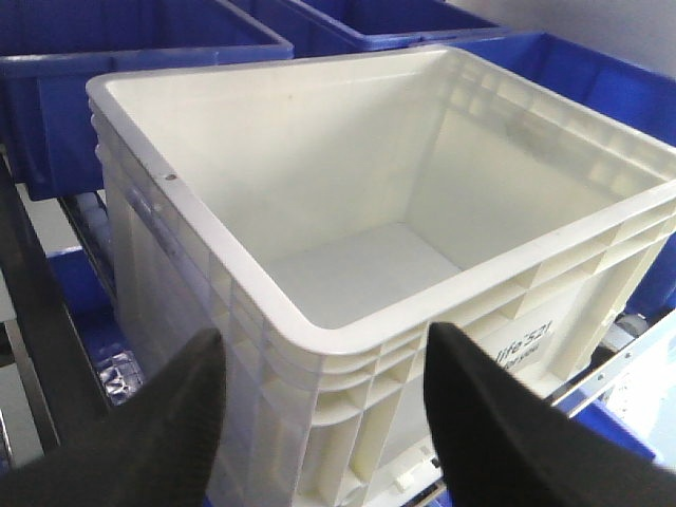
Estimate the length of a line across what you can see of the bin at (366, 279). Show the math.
Physical span ≈ 41.9 cm
Endpoints: (120, 302), (656, 254)
Span in pixels = √((656 - 120)² + (302 - 254)²) = 538 px
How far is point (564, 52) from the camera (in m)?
0.817
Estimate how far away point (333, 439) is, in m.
0.259
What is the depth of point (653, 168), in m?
0.411
